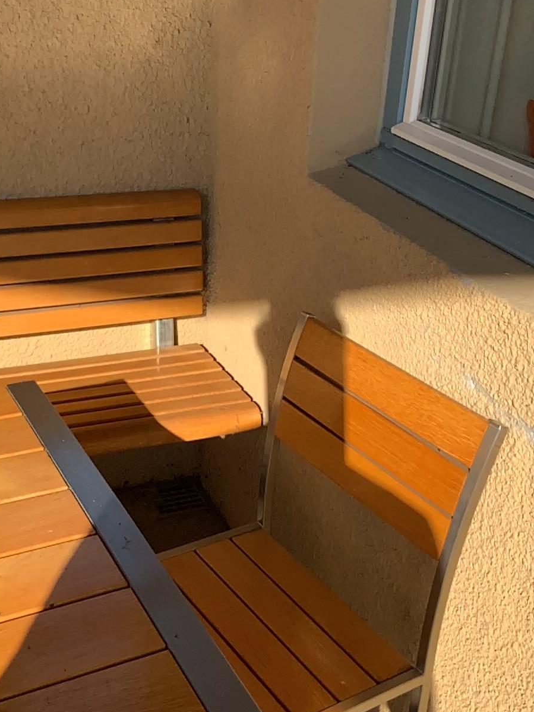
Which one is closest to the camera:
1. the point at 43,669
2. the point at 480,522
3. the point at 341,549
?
the point at 43,669

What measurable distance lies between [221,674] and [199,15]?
1.62 meters

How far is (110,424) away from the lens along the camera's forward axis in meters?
2.00

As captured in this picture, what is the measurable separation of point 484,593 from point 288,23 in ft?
3.56

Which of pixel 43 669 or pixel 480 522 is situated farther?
pixel 480 522

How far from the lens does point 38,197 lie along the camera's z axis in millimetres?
2189

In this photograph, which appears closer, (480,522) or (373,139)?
(480,522)

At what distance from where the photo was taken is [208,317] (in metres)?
2.35

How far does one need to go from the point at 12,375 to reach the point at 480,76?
1.23 m

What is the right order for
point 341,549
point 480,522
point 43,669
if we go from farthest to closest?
point 341,549 → point 480,522 → point 43,669

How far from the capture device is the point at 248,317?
7.04 feet

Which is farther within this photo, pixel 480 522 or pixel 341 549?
pixel 341 549

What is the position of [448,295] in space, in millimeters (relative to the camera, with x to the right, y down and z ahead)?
(262, -87, 1387)

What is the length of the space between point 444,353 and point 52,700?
2.49 ft

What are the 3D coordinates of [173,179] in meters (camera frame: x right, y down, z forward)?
(-0.23, -0.42, 2.31)

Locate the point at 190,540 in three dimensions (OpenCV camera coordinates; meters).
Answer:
(-0.19, 0.46, 2.36)

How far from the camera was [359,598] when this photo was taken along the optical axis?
1773mm

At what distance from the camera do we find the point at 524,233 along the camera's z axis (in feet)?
4.68

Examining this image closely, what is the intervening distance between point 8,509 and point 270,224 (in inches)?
37.6

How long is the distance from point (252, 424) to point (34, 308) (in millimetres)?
587

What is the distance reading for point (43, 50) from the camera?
206 cm

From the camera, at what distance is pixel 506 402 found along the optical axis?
51.0 inches

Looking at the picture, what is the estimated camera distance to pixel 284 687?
135cm
